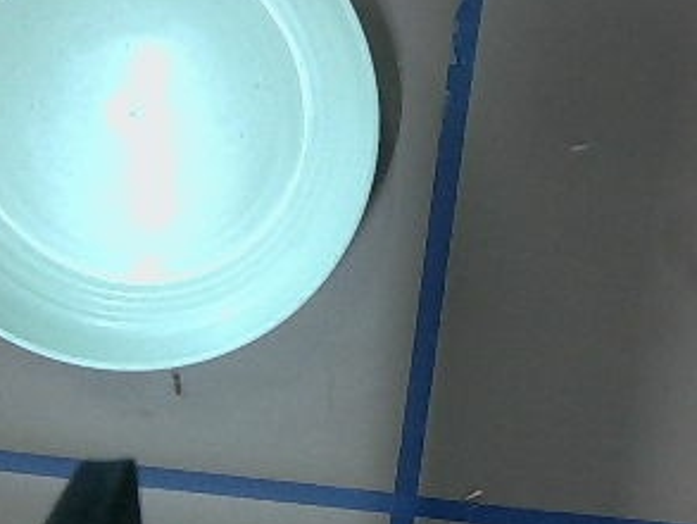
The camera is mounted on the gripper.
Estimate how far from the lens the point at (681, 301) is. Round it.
45 cm
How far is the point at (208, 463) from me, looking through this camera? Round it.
49 cm
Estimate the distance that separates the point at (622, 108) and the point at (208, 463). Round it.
23 cm
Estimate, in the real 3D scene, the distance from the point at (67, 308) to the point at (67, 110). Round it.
8 cm
